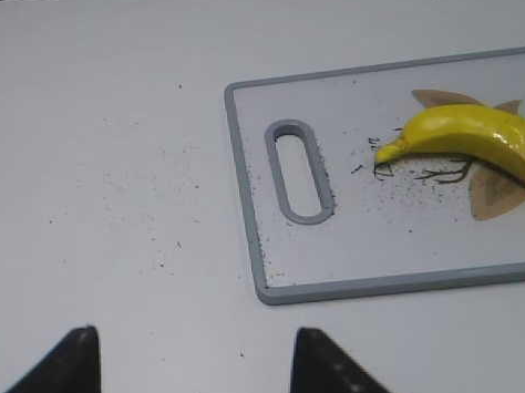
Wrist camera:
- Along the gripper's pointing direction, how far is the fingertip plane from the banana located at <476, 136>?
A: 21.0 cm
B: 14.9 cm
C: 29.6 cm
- C: 29.6 cm
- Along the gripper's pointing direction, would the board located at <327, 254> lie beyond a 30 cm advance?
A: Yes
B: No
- B: No
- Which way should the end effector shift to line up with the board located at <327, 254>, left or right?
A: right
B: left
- A: right
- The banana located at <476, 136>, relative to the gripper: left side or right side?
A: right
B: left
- A: right
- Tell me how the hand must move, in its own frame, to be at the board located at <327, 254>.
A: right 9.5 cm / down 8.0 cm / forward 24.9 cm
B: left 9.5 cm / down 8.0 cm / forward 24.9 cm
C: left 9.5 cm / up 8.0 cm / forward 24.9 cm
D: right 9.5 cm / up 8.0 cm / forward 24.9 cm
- A: right 9.5 cm / down 8.0 cm / forward 24.9 cm
